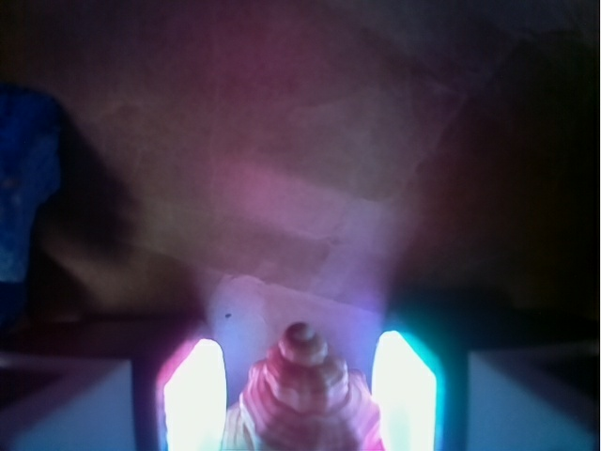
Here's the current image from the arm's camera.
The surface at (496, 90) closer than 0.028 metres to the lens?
No
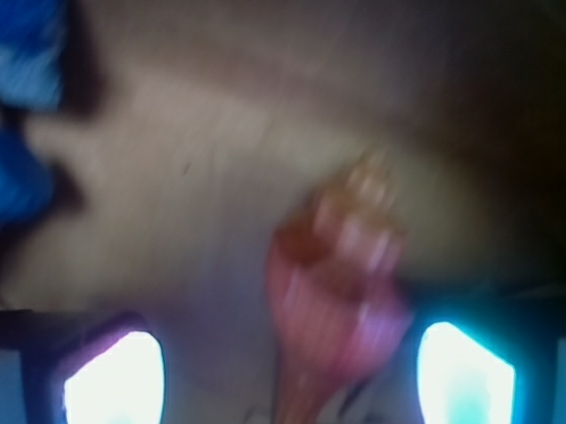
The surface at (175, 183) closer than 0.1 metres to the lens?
Yes
